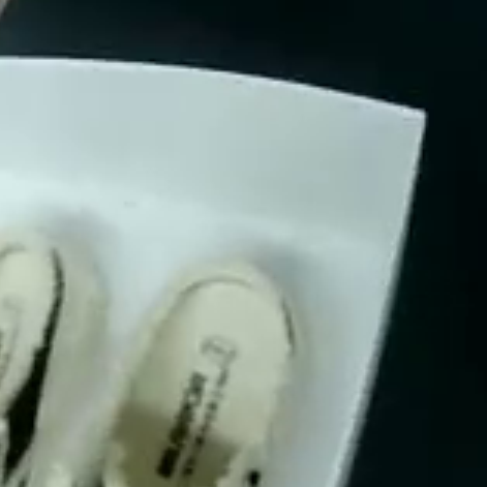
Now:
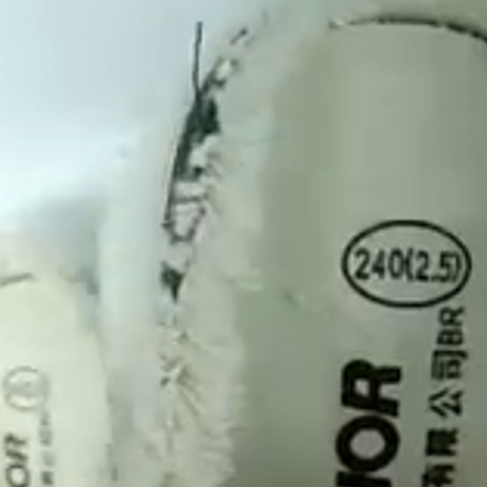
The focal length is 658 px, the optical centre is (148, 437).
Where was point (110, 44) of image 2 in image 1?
[113, 149]
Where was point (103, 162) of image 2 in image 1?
[113, 202]
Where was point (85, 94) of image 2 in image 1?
[104, 166]
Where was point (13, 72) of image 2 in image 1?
[66, 146]
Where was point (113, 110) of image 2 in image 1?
[121, 177]
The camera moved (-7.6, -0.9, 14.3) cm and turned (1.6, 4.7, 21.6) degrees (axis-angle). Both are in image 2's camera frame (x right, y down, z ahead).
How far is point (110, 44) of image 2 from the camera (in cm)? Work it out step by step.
In image 1: (113, 149)
Lens distortion: too large to triangulate
Estimated depth ≈ 14.2 cm
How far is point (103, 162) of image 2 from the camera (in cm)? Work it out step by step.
In image 1: (113, 202)
Lens distortion: too large to triangulate
Estimated depth ≈ 19.8 cm
